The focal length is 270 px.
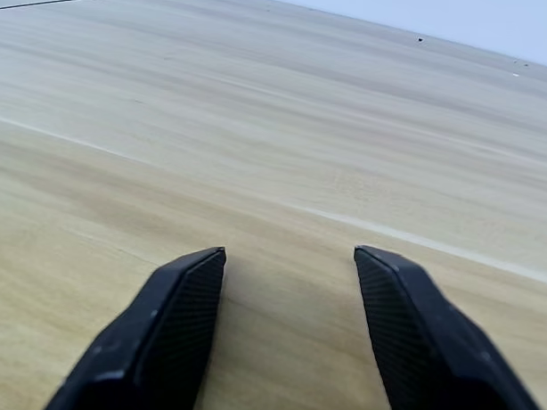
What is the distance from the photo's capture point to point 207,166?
0.146 m

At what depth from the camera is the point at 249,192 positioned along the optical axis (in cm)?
13.5

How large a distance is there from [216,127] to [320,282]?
0.386 feet

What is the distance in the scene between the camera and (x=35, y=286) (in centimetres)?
9.4

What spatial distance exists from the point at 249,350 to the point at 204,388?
0.016 m

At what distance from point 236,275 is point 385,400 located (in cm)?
6.2

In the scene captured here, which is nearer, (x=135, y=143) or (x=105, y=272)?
(x=105, y=272)

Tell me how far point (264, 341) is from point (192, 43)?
0.281m

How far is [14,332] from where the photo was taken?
0.273 feet

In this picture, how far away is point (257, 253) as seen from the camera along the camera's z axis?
110 mm

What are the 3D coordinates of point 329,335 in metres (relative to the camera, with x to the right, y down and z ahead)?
(0.019, 0.044, 0.087)

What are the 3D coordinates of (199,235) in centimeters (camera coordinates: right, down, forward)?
(-3.1, 1.3, 11.4)

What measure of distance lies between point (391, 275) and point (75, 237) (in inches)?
4.60

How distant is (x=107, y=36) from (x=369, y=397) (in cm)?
33.4

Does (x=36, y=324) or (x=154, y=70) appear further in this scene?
(x=154, y=70)

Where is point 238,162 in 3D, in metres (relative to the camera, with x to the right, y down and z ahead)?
(-0.019, -0.023, 0.151)

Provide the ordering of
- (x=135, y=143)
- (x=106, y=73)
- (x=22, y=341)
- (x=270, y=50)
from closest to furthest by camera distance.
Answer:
(x=22, y=341) → (x=135, y=143) → (x=106, y=73) → (x=270, y=50)

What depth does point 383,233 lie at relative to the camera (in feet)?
0.400

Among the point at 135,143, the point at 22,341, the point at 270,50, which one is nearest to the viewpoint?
the point at 22,341

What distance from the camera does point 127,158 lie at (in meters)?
0.146

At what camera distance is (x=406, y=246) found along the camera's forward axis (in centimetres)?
11.7

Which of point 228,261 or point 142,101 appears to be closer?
point 228,261

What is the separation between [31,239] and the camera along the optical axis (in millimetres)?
107
